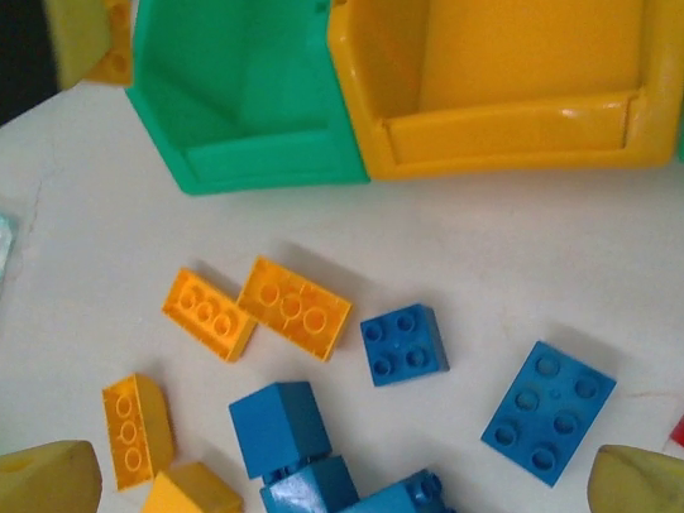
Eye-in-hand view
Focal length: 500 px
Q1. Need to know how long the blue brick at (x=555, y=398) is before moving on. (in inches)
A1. approx. 1.8 in

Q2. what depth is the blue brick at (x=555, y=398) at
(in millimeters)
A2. approx. 194 mm

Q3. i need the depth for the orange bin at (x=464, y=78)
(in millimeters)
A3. approx. 246 mm

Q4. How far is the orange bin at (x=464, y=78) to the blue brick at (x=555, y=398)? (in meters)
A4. approx. 0.158 m

